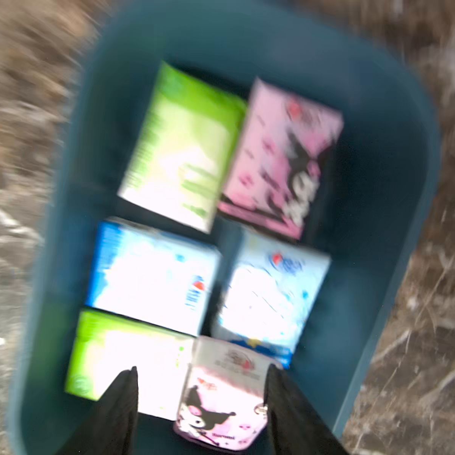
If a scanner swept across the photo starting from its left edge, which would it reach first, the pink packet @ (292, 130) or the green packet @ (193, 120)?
the green packet
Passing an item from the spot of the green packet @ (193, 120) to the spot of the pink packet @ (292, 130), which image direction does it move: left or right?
right
